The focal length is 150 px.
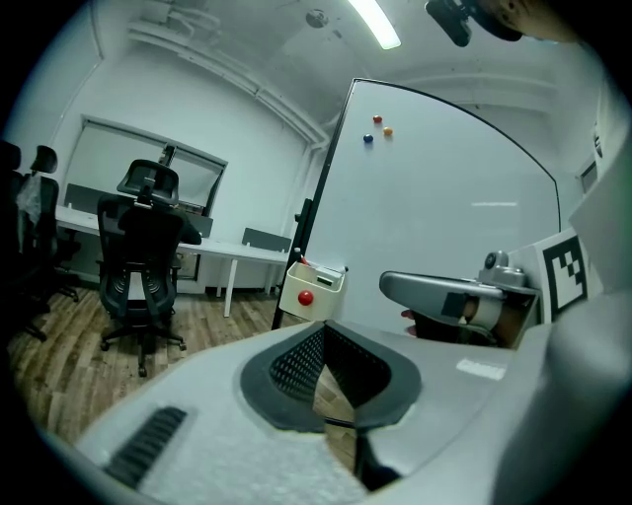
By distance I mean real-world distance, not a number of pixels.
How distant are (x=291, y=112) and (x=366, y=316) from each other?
104.69 inches

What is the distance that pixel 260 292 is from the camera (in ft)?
8.01

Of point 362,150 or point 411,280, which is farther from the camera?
point 362,150

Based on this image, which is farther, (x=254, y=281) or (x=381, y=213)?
(x=254, y=281)

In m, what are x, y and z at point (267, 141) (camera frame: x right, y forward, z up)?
(-0.787, 1.903, 1.632)

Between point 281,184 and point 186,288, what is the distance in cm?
209.6

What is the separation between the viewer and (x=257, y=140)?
1801mm

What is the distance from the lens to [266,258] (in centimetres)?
165.3

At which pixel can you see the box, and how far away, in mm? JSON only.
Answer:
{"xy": [314, 289], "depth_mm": 292}

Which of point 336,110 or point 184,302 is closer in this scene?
point 184,302

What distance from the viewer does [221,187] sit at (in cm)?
168.4

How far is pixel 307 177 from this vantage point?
96.88 inches

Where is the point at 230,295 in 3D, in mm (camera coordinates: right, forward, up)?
(-1002, 1501, -531)

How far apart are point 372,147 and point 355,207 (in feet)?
0.65

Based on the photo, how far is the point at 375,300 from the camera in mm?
363

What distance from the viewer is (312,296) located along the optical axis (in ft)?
0.95

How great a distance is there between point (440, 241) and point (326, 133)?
2.67 meters

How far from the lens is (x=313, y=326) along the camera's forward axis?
0.323 ft
